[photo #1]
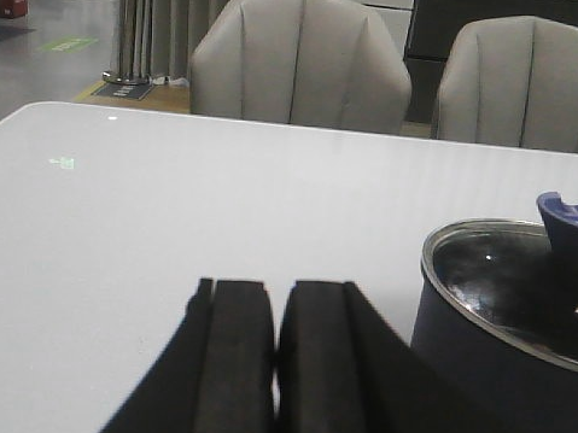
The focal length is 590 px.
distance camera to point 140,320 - 42.6 centimetres.
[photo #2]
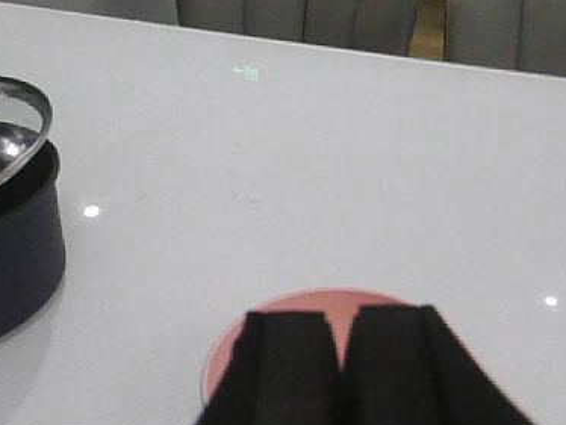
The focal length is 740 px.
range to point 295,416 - 8.6 centimetres.
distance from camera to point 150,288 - 51.9 centimetres.
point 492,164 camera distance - 67.8 centimetres.
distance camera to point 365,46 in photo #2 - 135.7 centimetres.
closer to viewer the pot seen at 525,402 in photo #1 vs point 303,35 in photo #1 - The pot seen at 525,402 in photo #1.
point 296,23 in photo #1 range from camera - 133.3 centimetres.
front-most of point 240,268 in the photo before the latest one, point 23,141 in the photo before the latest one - Point 240,268 in the photo before the latest one.
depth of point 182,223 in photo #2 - 59.1 centimetres.
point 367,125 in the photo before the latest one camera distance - 130.0 centimetres.
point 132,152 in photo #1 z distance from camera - 71.9 centimetres.
